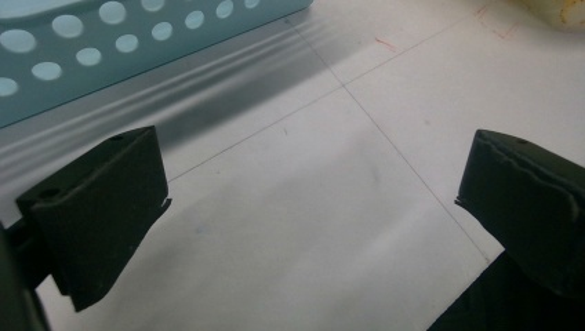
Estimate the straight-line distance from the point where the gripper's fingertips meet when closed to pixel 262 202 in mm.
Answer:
33

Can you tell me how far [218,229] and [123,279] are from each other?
0.04 metres

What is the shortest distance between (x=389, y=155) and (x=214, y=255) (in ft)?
0.30

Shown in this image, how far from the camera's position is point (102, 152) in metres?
0.07

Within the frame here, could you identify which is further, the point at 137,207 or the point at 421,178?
the point at 421,178

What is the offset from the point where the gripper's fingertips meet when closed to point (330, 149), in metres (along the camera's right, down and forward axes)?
(0.013, -0.003, 0.034)

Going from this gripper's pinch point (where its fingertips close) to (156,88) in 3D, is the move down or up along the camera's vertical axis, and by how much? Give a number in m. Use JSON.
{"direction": "up", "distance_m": 0.031}

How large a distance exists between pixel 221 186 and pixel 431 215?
0.10 m

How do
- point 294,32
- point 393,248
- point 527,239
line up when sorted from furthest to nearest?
1. point 294,32
2. point 393,248
3. point 527,239

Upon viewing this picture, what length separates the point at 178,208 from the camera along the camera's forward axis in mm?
121

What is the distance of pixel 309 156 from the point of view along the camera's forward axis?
139 millimetres

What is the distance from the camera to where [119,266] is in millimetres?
68

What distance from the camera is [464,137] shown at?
6.17 inches

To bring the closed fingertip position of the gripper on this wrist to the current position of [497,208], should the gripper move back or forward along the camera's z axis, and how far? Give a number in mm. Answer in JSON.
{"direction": "back", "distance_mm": 34}

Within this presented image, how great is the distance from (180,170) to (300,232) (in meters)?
0.06

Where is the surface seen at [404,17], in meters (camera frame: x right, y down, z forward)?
(0.069, -0.092, 0.184)

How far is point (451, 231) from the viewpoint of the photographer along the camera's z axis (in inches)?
5.34

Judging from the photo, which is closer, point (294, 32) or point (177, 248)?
point (177, 248)

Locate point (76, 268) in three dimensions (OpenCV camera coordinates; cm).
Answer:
(-4.1, 2.0, 5.7)

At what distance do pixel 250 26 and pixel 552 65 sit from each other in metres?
0.19

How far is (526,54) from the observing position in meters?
0.19

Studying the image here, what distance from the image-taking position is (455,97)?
0.544ft

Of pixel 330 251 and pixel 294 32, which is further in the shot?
pixel 294 32

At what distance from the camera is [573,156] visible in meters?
0.16

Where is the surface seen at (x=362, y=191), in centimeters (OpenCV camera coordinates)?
(3.2, 1.1, 13.6)

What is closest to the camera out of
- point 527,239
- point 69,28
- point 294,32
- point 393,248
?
point 527,239

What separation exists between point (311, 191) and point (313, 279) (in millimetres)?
37
